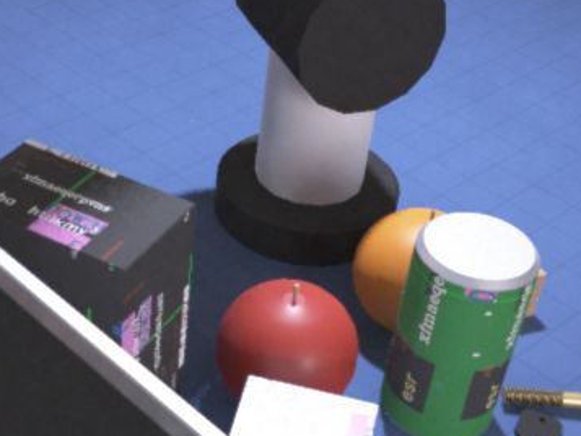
**Question:** Find which of point (109, 4) and point (100, 401) lies farther from the camera.
**Answer:** point (109, 4)

**Question:** does point (275, 176) sit closer to the lens than point (142, 342) does
**Answer:** No.

**Question:** Could you estimate how far point (549, 335) is from the camera, in inches? Leave out the unit.
**Answer:** 29.4

**Question:** Not the pixel distance, the real one: how far is point (109, 4) from point (275, 176), in inches? Leave out the unit.
**Answer:** 15.0

**Question:** Say how far point (163, 322) is from point (508, 231). I need it in inches. Leave out the unit.
**Answer:** 7.9

